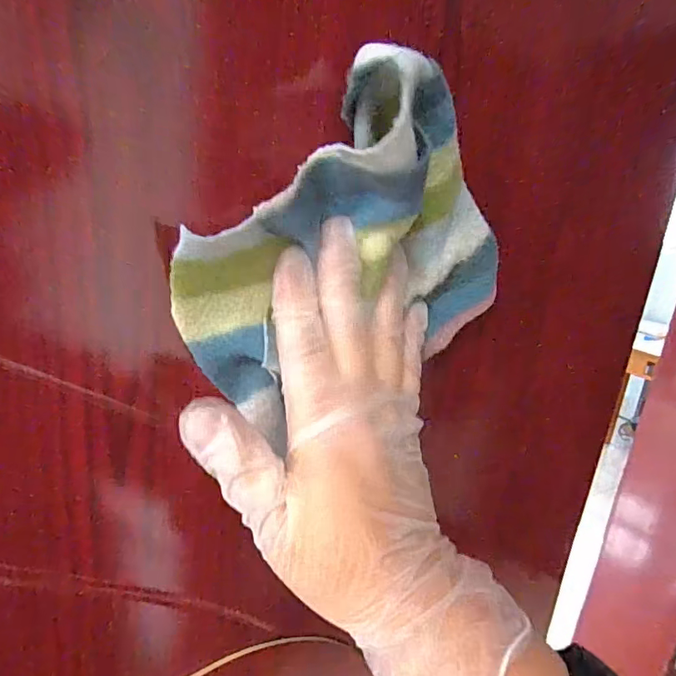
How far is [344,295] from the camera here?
205 mm

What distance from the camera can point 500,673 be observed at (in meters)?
0.161

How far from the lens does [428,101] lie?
184 millimetres

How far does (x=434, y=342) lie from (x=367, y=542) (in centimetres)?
12.1

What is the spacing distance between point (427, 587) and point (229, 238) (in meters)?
0.149

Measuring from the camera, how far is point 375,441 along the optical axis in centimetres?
19.3

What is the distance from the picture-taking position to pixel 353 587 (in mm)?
172

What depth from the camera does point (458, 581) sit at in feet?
0.604

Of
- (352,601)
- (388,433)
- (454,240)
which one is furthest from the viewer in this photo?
(454,240)

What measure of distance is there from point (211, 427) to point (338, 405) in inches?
1.96

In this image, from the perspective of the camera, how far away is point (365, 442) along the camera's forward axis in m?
0.189

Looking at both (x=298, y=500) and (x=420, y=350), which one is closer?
(x=298, y=500)

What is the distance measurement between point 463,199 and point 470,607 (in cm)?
17.7

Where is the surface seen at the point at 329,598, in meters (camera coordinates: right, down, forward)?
(-0.003, 0.094, 0.173)

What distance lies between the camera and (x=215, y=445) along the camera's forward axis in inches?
6.83

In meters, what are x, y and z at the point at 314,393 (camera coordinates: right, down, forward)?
(-0.009, 0.022, 0.191)

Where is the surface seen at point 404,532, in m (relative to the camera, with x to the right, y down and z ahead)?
(0.025, 0.074, 0.184)

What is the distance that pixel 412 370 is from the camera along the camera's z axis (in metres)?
0.241

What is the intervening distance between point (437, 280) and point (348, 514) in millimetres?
126

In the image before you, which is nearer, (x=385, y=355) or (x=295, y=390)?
(x=295, y=390)

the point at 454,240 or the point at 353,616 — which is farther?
the point at 454,240

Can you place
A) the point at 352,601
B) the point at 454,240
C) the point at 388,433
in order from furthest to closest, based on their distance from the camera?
the point at 454,240 > the point at 388,433 > the point at 352,601

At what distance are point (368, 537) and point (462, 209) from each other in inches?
6.22
